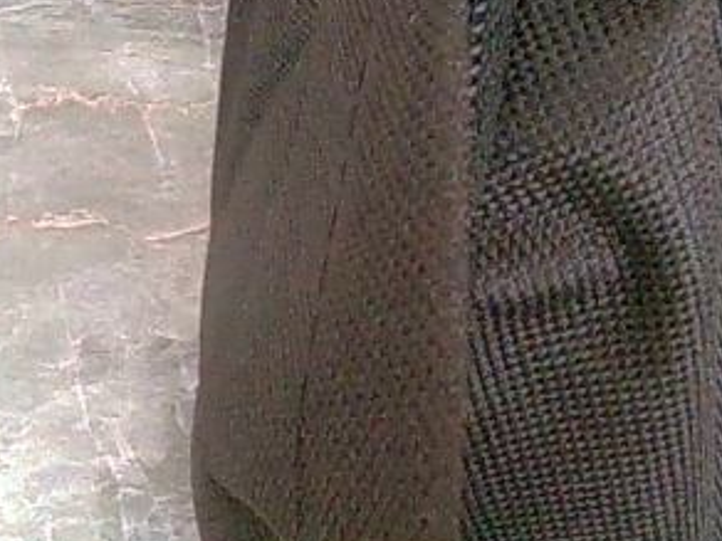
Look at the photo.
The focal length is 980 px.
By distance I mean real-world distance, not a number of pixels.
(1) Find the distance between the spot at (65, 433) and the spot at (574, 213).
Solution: Roughly 14.2 cm
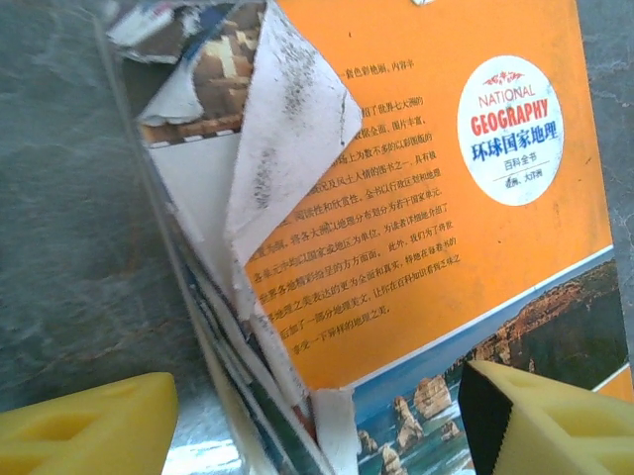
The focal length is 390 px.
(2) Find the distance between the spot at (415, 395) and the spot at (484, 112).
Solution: Roughly 9.1 cm
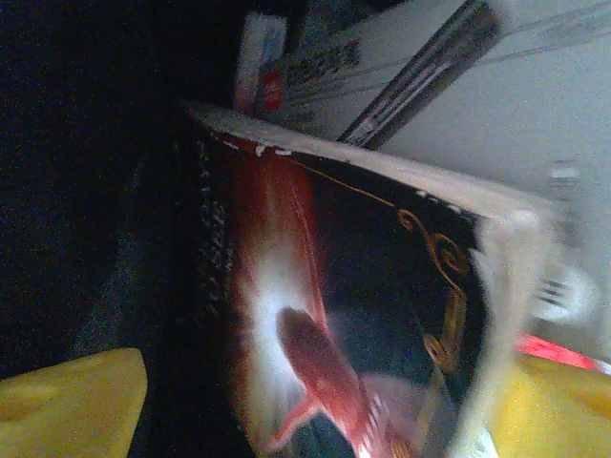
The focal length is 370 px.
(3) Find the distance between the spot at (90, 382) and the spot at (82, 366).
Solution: Roughly 0.8 cm
